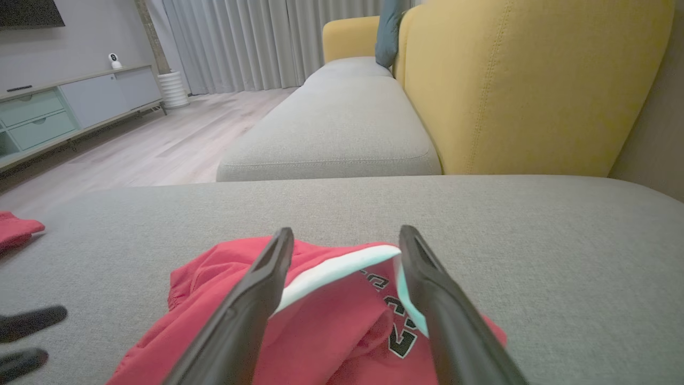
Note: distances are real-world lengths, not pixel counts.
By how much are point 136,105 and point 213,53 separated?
4.885 ft

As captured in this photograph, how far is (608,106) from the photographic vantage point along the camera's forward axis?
42.7 centimetres

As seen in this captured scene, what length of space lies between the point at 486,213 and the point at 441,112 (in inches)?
16.00

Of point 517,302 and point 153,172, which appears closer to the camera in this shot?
point 517,302

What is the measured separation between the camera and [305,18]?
10.289 ft

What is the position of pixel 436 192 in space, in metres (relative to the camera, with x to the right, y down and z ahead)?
(0.132, -0.030, 0.369)

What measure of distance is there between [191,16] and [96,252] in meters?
4.103

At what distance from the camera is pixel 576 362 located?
175 mm

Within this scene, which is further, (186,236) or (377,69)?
(377,69)

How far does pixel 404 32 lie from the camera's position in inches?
55.21

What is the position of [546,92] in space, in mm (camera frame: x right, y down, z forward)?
(340, -202, 426)

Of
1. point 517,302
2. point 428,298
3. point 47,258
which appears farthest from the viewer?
point 47,258

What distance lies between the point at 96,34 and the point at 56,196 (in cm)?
197.2

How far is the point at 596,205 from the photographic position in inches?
12.69

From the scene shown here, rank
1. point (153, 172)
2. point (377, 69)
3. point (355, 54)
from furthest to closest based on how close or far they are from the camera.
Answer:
point (355, 54) → point (377, 69) → point (153, 172)

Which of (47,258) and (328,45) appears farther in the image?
(328,45)

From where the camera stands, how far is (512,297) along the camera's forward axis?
21.9 cm

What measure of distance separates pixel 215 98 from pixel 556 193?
3873mm

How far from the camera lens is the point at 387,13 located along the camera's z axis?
1.546 meters

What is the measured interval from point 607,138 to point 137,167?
2093 millimetres

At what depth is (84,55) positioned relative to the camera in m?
2.209

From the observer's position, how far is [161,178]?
1431 millimetres

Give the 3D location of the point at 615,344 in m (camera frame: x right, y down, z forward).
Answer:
(0.199, 0.095, 0.181)
